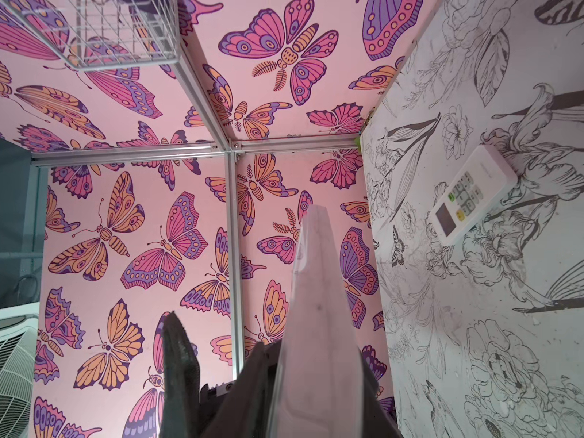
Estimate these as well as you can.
the table @ (561,341) depth: 21.5 cm
more distant of the point at (427,225) / the remote @ (474,193): the point at (427,225)
the point at (405,234) depth value: 48.3 cm
the point at (384,401) depth: 66.9 cm
range to the point at (105,384): 67.7 cm
the point at (425,141) depth (from camera): 39.1 cm
viewer distance to the point at (468,72): 29.0 cm
true distance the table @ (561,341) to the remote @ (474,193): 14.7 cm
